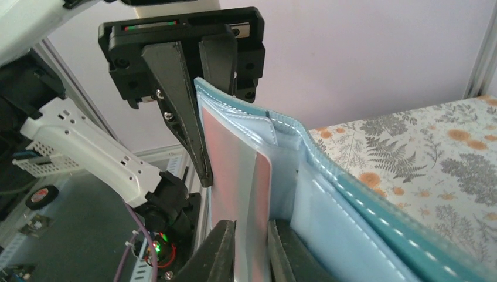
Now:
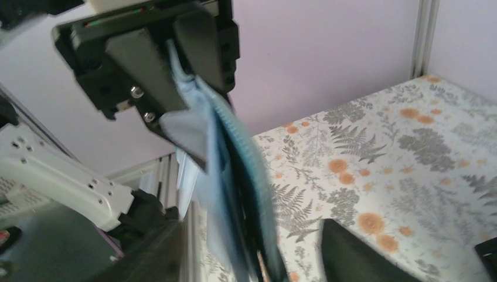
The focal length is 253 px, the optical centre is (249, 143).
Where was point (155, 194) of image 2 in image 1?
[181, 177]
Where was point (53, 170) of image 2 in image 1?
[94, 142]
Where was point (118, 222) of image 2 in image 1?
[145, 200]
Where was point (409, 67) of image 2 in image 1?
[466, 84]
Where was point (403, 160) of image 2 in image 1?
[444, 185]
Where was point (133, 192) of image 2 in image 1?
[161, 173]
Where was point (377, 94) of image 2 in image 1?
[423, 109]
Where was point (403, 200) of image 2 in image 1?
[438, 228]
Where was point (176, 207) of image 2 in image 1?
[199, 194]
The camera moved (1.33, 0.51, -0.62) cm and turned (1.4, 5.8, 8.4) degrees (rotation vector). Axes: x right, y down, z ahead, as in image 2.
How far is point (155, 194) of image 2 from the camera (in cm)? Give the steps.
In image 1: (181, 177)
Lens distortion: small
Without the rotation = (181, 177) rotated by (-1.4, -5.8, -8.4) degrees = (159, 196)
Parallax in x = 159 - 155 = 4 px, too small to triangulate
Depth by eye ~ 64.7 cm
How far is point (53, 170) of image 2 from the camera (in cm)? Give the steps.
In image 1: (94, 142)
Lens distortion: small
Without the rotation = (94, 142) rotated by (-1.4, -5.8, -8.4) degrees = (58, 175)
Parallax in x = 58 - 53 = 5 px, too small to triangulate
Depth by eye ~ 34.6 cm
